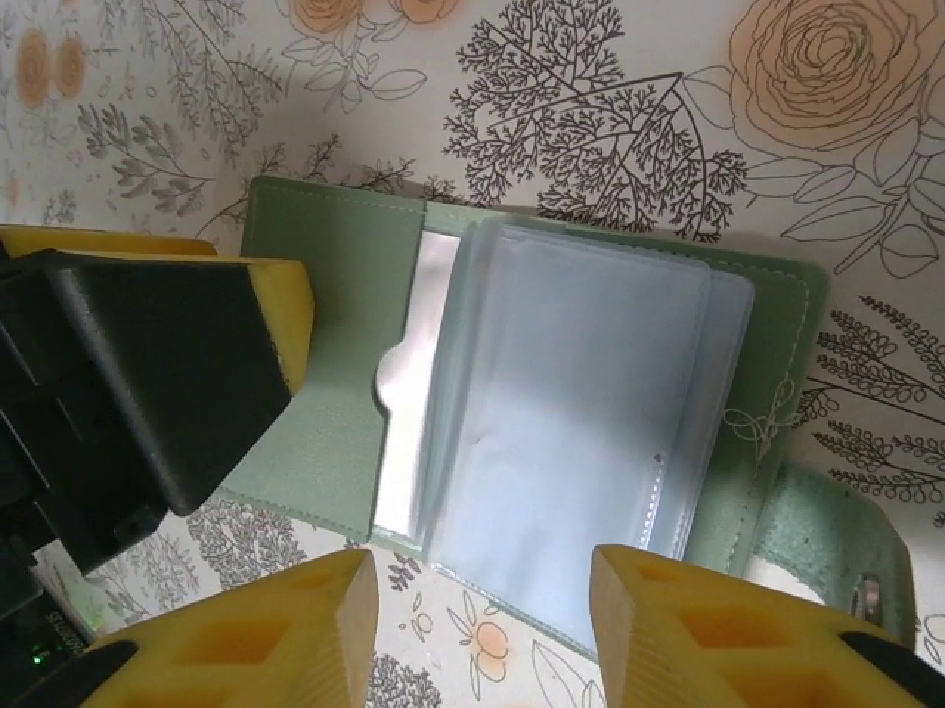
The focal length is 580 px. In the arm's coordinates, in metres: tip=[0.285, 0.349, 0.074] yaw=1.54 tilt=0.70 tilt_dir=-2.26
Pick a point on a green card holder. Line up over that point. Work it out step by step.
Green card holder: at (310, 471)
Going straight down, the gripper lands at: (607, 493)
Error right in the picture ~ -0.108 m
Error up in the picture ~ -0.007 m (as if seen from straight overhead; perspective puts the point's pixel above the landing spot)
Picture right, in the arm's axes = (cos(yaw), sin(yaw)) = (cos(1.54), sin(1.54)) = (0.031, 1.000)
Picture up, in the arm's axes = (-sin(yaw), cos(yaw)) = (-1.000, 0.031)
Move = error right * picture right + error up * picture up = -0.108 * (0.031, 1.000) + (-0.007) * (-1.000, 0.031) = (0.004, -0.108) m
Goal = tip + move = (0.285, 0.349) + (0.004, -0.108) = (0.289, 0.241) m
Length of the move = sqrt(0.004**2 + (-0.108)**2) = 0.108 m
Lined up already (within 0.02 m)? 0.108 >= 0.02, so no
